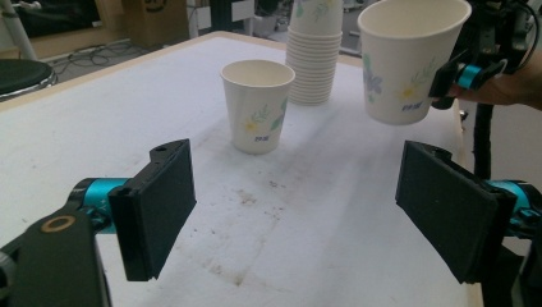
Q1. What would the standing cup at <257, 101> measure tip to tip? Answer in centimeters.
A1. 10.2 cm.

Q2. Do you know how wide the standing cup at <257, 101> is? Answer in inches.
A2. Somewhere near 2.2 in.

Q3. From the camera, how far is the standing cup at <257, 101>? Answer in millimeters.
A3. The depth is 251 mm.

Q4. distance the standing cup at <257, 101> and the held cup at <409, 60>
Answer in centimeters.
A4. The distance is about 12.5 cm.

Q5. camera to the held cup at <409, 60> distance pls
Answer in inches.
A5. 7.4 in from the camera.

